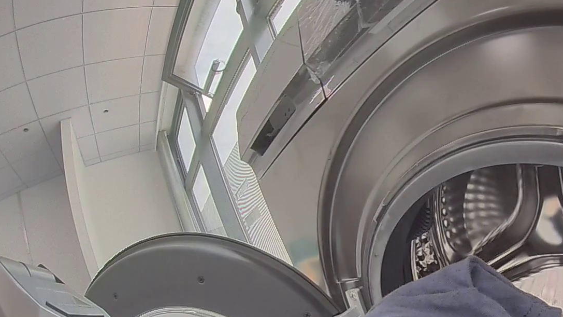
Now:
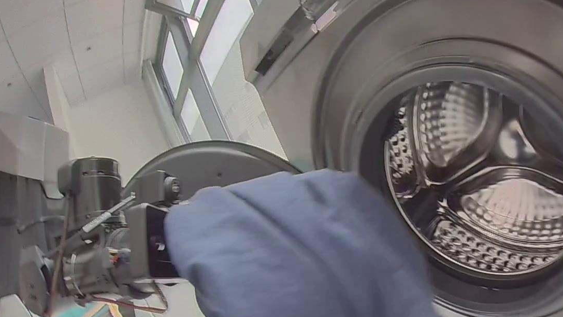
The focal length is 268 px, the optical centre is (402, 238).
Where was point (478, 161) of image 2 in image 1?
[513, 249]
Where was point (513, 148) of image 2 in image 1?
[553, 231]
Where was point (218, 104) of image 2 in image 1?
[229, 183]
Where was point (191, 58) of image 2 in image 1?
[204, 134]
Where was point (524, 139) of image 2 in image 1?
out of view
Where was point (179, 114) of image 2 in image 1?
[191, 189]
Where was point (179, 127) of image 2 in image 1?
[190, 202]
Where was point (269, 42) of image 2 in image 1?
[266, 115]
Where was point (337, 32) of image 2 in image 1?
[353, 97]
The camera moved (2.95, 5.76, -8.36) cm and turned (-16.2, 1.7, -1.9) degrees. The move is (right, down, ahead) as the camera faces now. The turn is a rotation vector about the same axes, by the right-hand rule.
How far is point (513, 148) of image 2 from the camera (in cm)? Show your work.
Same point in image 1: (553, 231)
Lens distortion: too large to triangulate
Depth by eye ≈ 48.4 cm
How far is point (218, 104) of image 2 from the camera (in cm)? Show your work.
Same point in image 1: (229, 183)
Lens distortion: too large to triangulate
Depth by eye ≈ 208.2 cm
